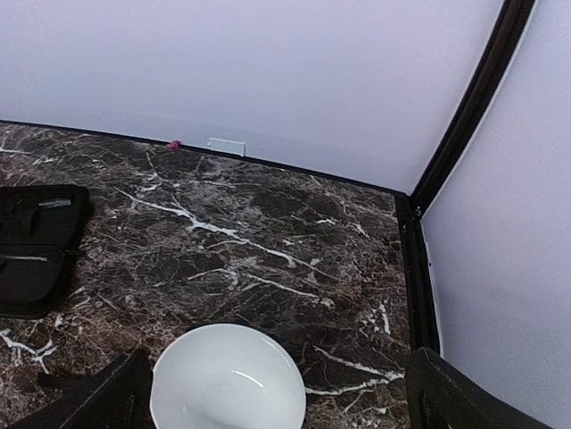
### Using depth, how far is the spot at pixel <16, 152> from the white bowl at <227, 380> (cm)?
55.4

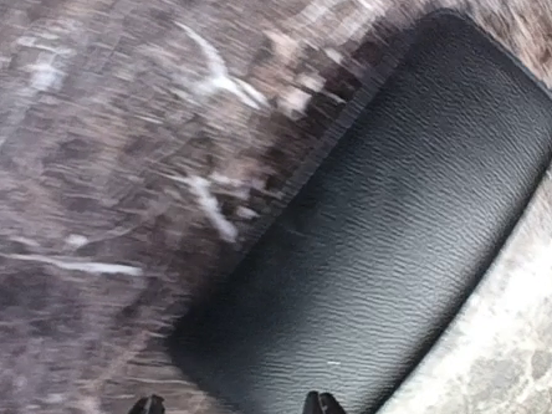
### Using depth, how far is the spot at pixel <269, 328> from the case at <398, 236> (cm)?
6.8

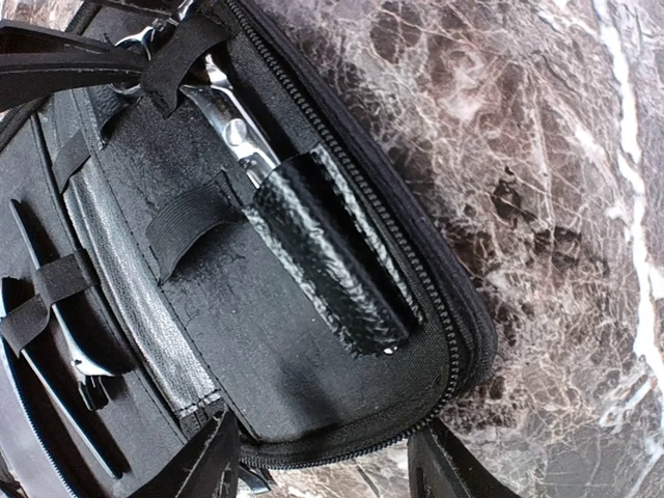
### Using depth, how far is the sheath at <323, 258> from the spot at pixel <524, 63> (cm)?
7.5

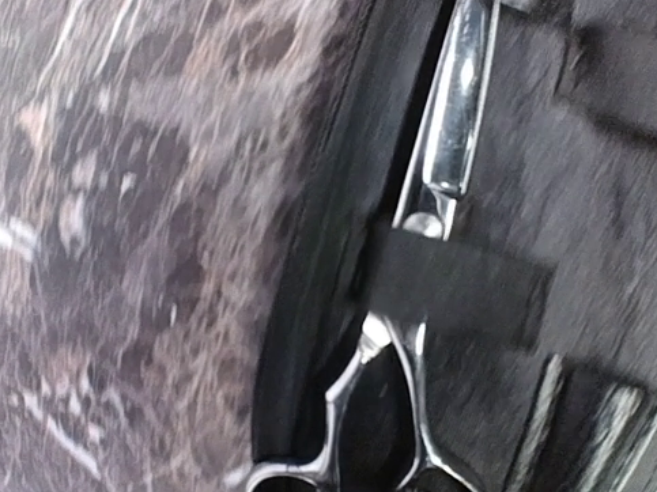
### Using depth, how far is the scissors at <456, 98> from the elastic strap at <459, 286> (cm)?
3.6

